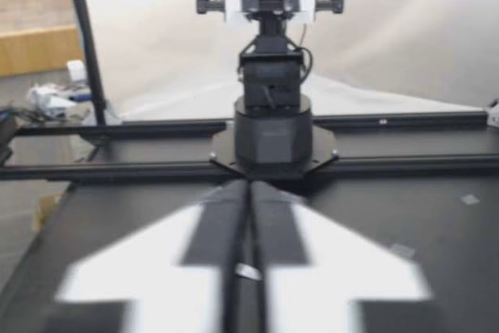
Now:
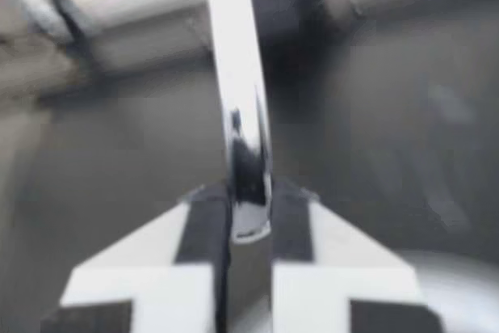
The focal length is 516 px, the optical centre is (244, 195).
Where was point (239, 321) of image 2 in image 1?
out of view
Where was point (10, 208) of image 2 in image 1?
[38, 280]
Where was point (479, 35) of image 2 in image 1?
[439, 236]
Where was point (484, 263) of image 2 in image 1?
out of view
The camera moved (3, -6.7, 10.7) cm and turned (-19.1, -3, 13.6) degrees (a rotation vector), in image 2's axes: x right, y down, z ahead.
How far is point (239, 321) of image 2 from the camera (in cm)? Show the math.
Match in image 1: out of view, so can't triangulate
Depth ≈ 36.8 cm
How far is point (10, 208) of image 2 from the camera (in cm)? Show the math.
Match in image 1: (38, 280)
Lens distortion: small
Corrected for the turn = (38, 280) rotated by (19.1, 3, -13.6) degrees = (76, 150)
Parallax in x = 76 − 10 = 66 px
Pixels from centre = 76 − 244 = -168 px
Depth = (focal length × move right − pixels from centre × move ahead) / parallax = (516 × 3 − (-168) × 10.7) / 66 = (1548 − (-1797.6)) / 66 = 3345.6 / 66 = 50.7 cm
